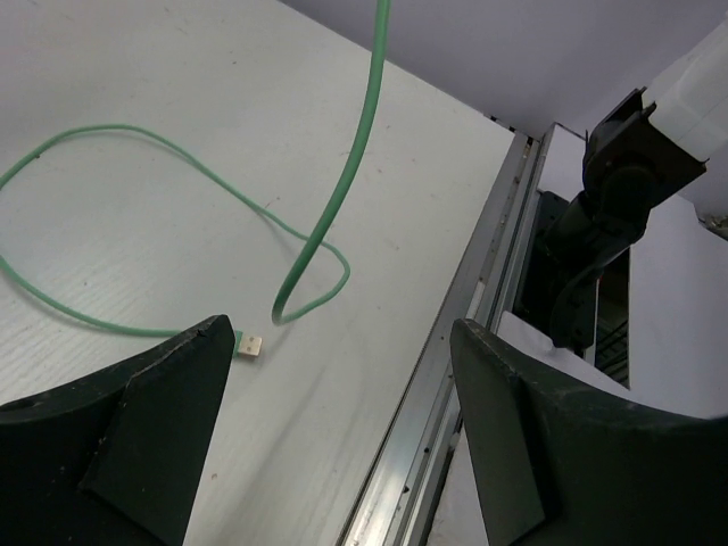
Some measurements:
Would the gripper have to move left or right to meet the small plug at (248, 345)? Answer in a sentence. To grasp the small plug at (248, 345), the jaws have to slide left.
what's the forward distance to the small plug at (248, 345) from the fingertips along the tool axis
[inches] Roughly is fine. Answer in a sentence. Depth-wise, along the approach, the small plug at (248, 345) lies in front of the fingers by 2 inches.
